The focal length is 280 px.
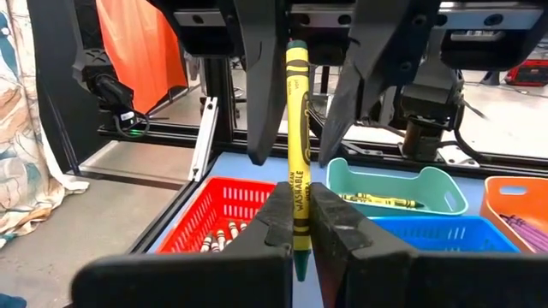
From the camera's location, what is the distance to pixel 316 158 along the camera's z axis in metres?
0.498

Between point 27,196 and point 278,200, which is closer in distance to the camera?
point 278,200

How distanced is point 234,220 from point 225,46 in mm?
240

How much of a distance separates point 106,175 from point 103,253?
2.442 feet

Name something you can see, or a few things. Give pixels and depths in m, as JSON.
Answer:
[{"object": "teal tray", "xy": [390, 188], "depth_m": 0.393}]

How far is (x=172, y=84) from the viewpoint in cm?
325.7

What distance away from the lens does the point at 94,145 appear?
6.717 ft

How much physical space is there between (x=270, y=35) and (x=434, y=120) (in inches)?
16.36

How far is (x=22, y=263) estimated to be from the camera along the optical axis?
1264 mm

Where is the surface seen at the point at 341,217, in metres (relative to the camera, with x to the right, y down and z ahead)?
(0.019, 0.017, 0.075)

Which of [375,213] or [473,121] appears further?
[473,121]

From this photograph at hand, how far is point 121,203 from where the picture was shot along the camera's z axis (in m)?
1.647

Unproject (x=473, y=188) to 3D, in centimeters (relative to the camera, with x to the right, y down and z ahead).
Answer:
(31.4, 5.5, 43.1)

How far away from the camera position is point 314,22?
0.139 meters

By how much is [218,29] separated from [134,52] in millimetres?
2893

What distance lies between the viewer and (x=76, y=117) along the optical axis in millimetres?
1860

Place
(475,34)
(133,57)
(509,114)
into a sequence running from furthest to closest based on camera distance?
(509,114) → (133,57) → (475,34)

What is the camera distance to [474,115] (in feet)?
9.445
